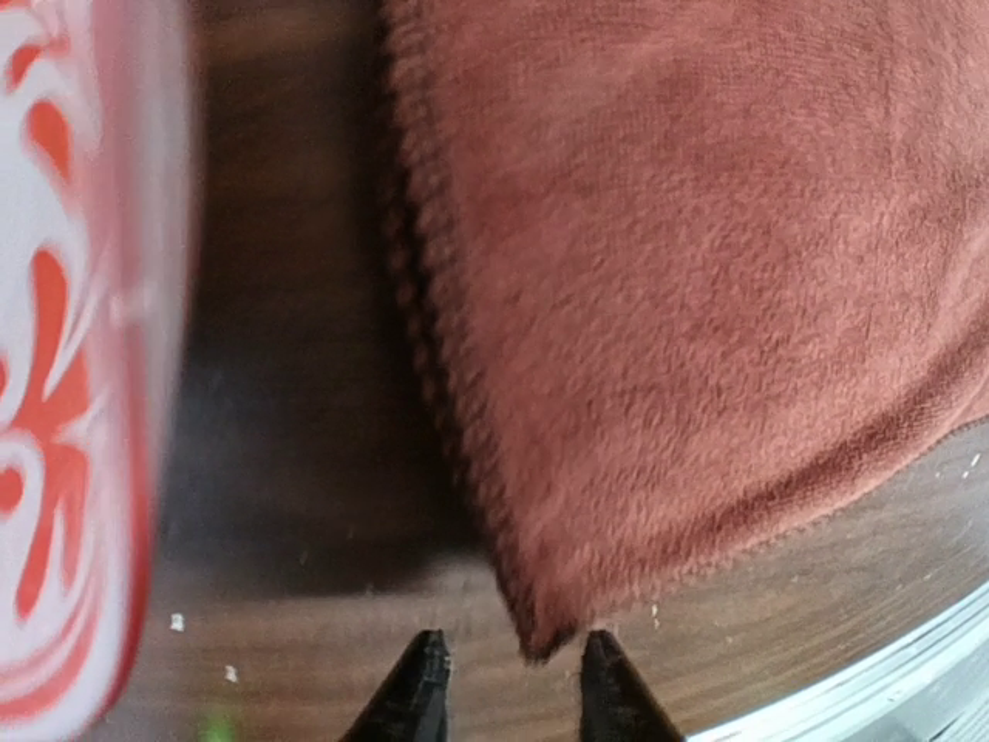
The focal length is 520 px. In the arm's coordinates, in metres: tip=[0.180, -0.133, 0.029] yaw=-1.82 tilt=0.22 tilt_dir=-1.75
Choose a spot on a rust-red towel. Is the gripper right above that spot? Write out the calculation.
Rust-red towel: at (702, 228)
Spot straight below the gripper: (493, 586)
Error right in the image ≈ 0.038 m
Error up in the image ≈ 0.078 m
Image right, in the arm's axes = (cos(yaw), sin(yaw)) = (cos(-1.82), sin(-1.82)) = (-0.247, -0.969)
Image up, in the arm's axes = (-sin(yaw), cos(yaw)) = (0.969, -0.247)
Move = error right × image right + error up × image up = 0.038 × (-0.247, -0.969) + 0.078 × (0.969, -0.247) = (0.066, -0.056) m
New position = tip + move = (0.180, -0.133) + (0.066, -0.056) = (0.246, -0.189) m
Distance to move = √(0.066² + (-0.056)²) = 0.087 m
Lined up (within 0.02 m)? 0.087 ≥ 0.02, so no
